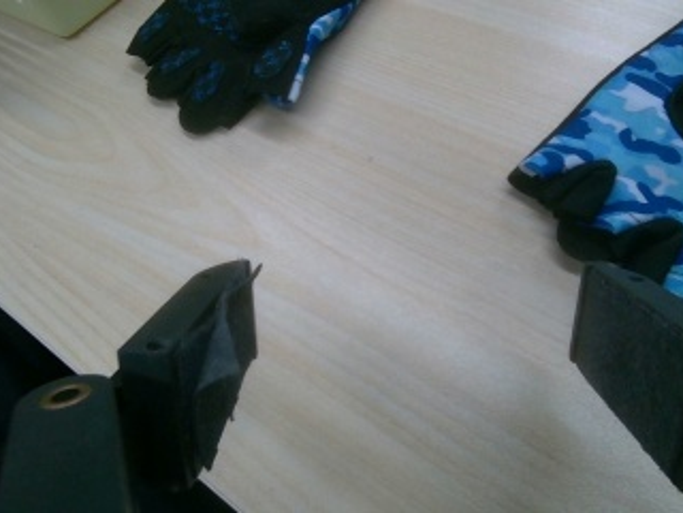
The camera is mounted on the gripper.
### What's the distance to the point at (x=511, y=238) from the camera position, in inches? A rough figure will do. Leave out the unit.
5

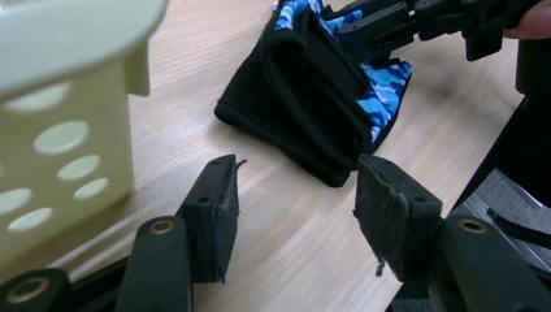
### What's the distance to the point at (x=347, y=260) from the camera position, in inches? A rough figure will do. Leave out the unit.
5

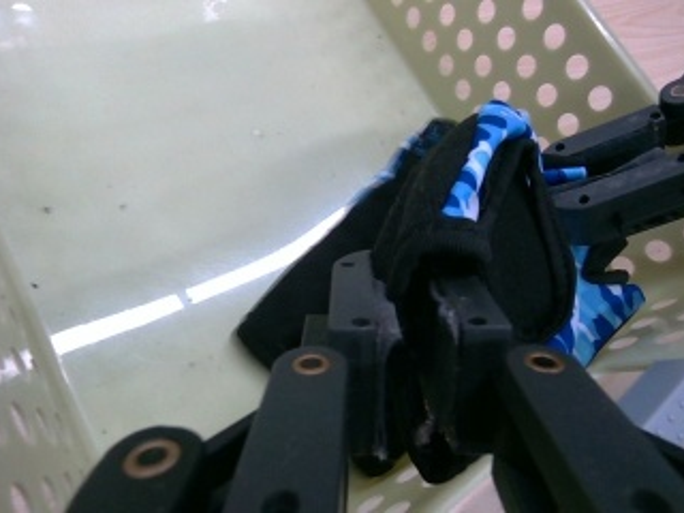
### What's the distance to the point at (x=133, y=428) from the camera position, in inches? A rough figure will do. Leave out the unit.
5

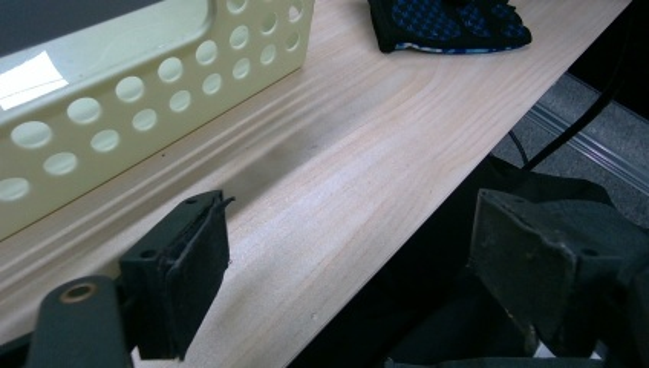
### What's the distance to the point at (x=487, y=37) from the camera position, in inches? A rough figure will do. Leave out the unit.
8

